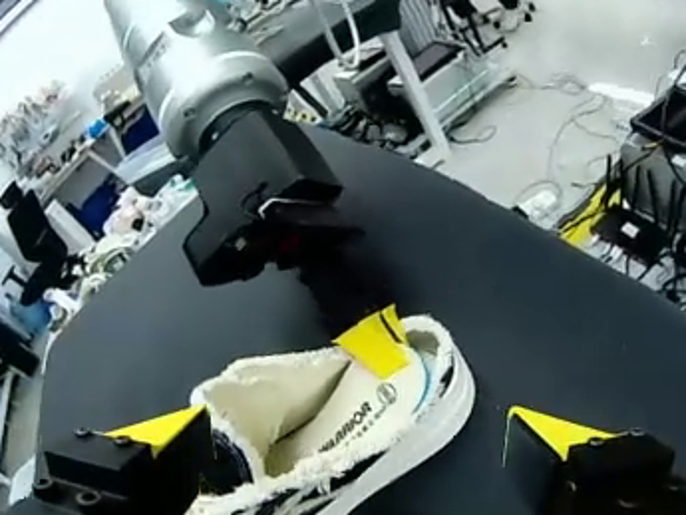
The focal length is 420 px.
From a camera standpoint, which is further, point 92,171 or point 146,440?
point 92,171

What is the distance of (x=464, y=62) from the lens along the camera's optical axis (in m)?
1.669

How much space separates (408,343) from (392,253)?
136mm

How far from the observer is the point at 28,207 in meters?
2.683

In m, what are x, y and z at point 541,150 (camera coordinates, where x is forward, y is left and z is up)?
(1.472, -0.769, 0.424)

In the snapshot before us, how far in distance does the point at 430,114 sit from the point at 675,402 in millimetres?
1577

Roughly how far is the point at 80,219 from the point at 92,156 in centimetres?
66.5

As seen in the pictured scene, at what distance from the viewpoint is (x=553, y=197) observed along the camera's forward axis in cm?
128.6

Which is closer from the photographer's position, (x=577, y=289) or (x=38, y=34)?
(x=577, y=289)

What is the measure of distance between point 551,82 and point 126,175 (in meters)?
1.961

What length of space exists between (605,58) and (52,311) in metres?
2.743

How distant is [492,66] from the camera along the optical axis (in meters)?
1.759

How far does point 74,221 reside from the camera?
3.412m

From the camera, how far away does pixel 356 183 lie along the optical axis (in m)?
0.476

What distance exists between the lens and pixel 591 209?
43.93 inches

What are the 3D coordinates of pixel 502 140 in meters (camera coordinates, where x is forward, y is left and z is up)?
(1.628, -0.662, 0.497)

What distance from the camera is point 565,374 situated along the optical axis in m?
0.227

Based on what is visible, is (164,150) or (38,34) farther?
(38,34)

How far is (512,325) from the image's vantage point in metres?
0.269

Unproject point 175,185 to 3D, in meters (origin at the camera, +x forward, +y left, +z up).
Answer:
(1.390, 0.590, 0.254)

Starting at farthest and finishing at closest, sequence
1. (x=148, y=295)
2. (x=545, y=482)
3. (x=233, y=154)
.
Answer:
(x=148, y=295), (x=233, y=154), (x=545, y=482)

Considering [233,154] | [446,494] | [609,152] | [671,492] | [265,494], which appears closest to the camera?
[671,492]

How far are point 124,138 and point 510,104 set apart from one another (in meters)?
3.710
